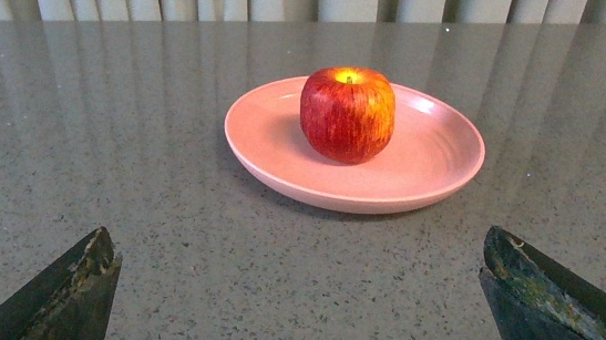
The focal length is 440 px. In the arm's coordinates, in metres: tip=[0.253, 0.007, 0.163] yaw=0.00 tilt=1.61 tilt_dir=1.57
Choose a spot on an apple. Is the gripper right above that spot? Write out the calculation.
Apple: pixel (348, 105)
Spot straight below the gripper: below the picture
Offset right in the picture ~ 0.058 m
Offset up in the picture ~ 0.192 m
Picture right, in the arm's axes = (cos(yaw), sin(yaw)) = (cos(0.00), sin(0.00)) = (1.000, 0.000)
Picture up, in the arm's axes = (-sin(yaw), cos(yaw)) = (0.000, 1.000)
Move = offset right * picture right + offset up * picture up = 0.058 * (1.000, 0.000) + 0.192 * (0.000, 1.000) = (0.058, 0.192) m
Goal = tip + move = (0.253, 0.007) + (0.058, 0.192) = (0.311, 0.199) m
Length of the move = sqrt(0.058**2 + 0.192**2) = 0.201 m
Lined up (within 0.02 m)? 0.201 >= 0.02, so no
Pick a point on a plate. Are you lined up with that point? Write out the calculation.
Plate: pixel (434, 153)
Spot straight below the gripper: below the picture
Offset right in the picture ~ 0.135 m
Offset up in the picture ~ 0.215 m
Picture right, in the arm's axes = (cos(yaw), sin(yaw)) = (cos(0.00), sin(0.00)) = (1.000, 0.000)
Picture up, in the arm's axes = (-sin(yaw), cos(yaw)) = (0.000, 1.000)
Move = offset right * picture right + offset up * picture up = 0.135 * (1.000, 0.000) + 0.215 * (0.000, 1.000) = (0.135, 0.215) m
Goal = tip + move = (0.253, 0.007) + (0.135, 0.215) = (0.388, 0.222) m
Length of the move = sqrt(0.135**2 + 0.215**2) = 0.254 m
Lined up (within 0.02 m)? 0.254 >= 0.02, so no
